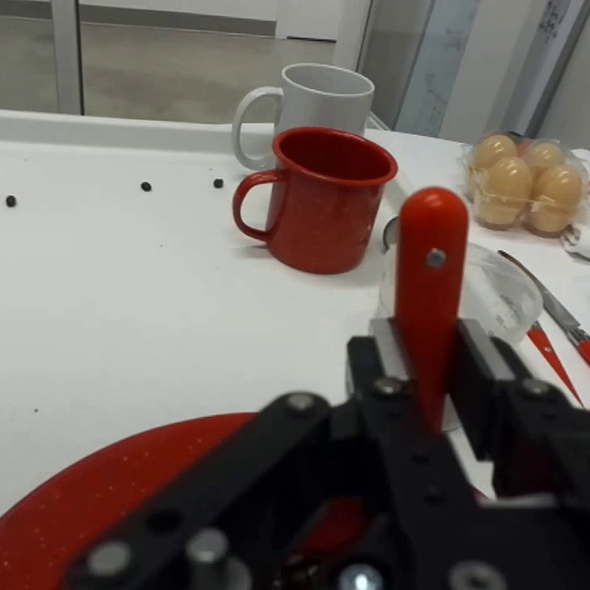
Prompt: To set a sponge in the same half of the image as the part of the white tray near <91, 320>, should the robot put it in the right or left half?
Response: left

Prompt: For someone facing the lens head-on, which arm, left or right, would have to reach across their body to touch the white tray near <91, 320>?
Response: left

